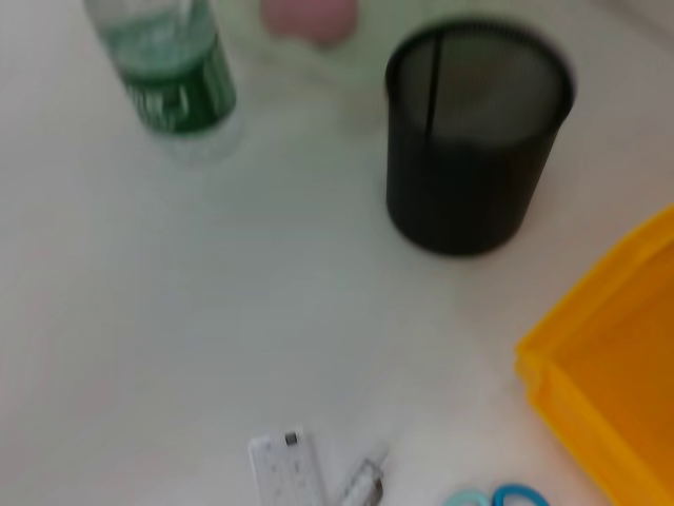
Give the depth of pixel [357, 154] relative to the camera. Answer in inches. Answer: 16.1
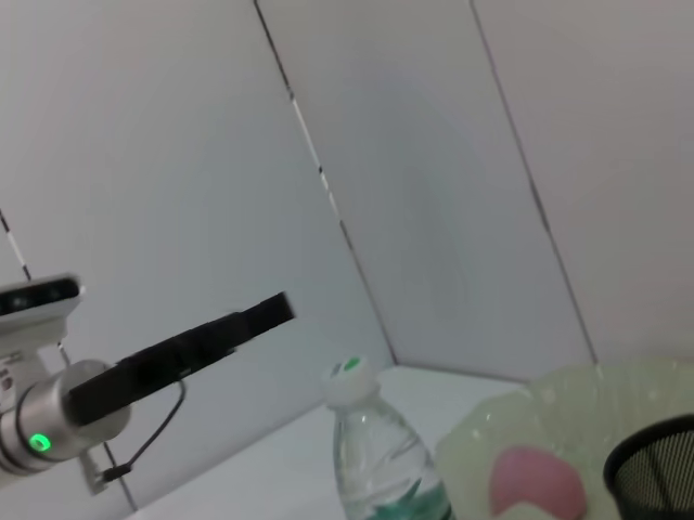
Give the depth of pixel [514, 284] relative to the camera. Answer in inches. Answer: 26.9
